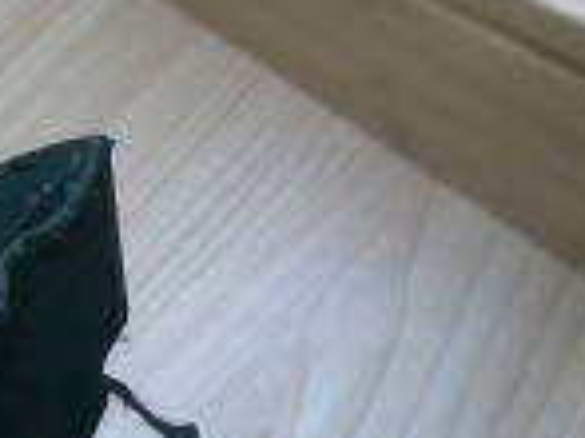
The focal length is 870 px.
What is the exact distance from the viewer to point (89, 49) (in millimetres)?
295

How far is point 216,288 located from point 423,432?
0.226ft

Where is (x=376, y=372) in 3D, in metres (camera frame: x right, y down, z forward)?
(0.021, 0.037, 0.210)

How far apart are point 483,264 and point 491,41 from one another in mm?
74

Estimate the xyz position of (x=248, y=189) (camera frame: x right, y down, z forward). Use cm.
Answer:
(-1.2, -0.9, 24.7)

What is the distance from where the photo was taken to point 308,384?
0.700 ft

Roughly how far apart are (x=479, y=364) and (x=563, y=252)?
34 millimetres

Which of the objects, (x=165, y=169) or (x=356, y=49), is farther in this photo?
(x=165, y=169)

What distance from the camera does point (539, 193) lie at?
190 mm

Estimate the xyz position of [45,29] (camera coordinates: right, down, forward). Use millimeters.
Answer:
(-84, -65, 307)

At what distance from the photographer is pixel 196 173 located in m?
0.256

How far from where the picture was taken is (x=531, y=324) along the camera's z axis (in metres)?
0.204

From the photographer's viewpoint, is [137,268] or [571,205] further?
[137,268]

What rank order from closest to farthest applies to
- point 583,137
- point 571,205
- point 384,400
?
point 583,137
point 571,205
point 384,400

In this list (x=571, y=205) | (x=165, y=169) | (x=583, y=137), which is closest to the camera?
(x=583, y=137)

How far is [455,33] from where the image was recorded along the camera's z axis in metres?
0.165

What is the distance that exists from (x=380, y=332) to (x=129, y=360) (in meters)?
0.067

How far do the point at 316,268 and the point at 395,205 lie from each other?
0.027m

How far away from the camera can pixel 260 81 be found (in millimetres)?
266

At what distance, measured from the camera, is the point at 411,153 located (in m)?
0.231

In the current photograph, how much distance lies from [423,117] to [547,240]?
0.140 feet

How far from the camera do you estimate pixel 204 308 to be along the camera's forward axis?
0.233 m

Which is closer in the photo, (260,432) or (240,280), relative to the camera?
(260,432)
